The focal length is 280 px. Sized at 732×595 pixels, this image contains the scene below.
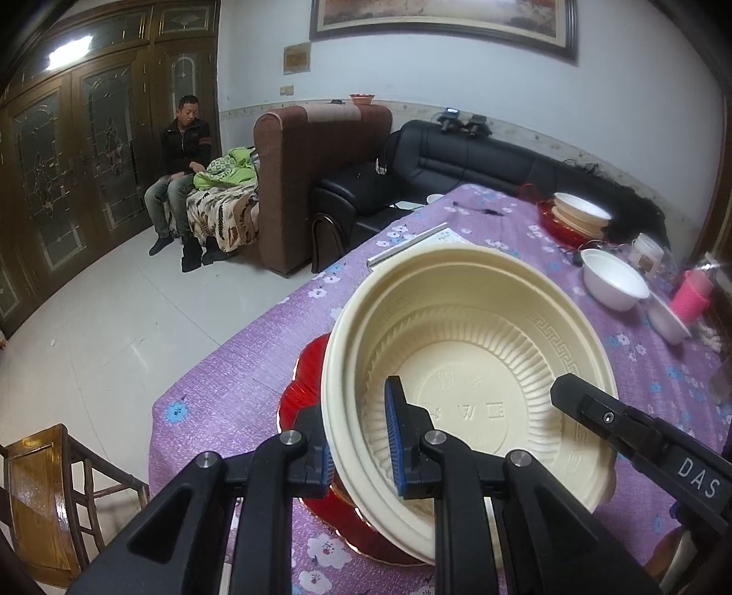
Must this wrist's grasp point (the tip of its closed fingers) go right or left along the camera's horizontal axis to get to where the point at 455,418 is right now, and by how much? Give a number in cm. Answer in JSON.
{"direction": "right", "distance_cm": 4.7}

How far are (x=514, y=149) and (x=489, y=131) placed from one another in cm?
22.6

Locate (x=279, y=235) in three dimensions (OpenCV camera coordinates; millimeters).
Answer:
(-427, -378, 1364)

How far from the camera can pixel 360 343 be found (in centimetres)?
10.7

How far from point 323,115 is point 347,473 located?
144.5 centimetres

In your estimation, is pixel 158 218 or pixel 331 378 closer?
pixel 331 378

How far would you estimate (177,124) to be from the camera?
1.410 metres

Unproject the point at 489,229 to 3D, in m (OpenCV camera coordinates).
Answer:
(0.243, -0.155, 0.490)

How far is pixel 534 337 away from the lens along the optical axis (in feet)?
0.461

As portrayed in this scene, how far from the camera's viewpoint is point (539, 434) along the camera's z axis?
0.392 ft

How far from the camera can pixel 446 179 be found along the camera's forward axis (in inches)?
55.17

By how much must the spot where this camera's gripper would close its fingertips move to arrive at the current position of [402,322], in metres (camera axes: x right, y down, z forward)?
(0.020, -0.028, 0.009)

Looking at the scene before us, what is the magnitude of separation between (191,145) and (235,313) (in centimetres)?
138.0

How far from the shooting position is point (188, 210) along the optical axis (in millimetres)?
1646

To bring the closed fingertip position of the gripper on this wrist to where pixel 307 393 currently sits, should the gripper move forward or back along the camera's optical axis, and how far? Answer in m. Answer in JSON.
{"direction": "forward", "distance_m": 0.042}

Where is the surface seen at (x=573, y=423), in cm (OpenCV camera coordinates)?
(10.9, 5.9, 10.8)

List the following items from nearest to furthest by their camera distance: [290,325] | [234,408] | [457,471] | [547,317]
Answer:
[457,471] < [547,317] < [234,408] < [290,325]

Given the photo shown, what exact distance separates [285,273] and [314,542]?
1.498 m

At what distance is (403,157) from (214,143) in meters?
2.297

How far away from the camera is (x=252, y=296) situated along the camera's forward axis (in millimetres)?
1429

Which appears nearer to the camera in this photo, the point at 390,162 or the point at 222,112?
the point at 390,162

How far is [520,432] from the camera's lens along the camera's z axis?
0.125 meters

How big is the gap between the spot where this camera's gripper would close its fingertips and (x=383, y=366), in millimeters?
13

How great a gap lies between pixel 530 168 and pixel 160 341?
2.123 metres

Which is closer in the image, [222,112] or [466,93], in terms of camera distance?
[466,93]

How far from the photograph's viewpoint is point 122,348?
3.532 feet

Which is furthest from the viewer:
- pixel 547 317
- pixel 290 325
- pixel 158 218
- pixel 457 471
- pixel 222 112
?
pixel 222 112
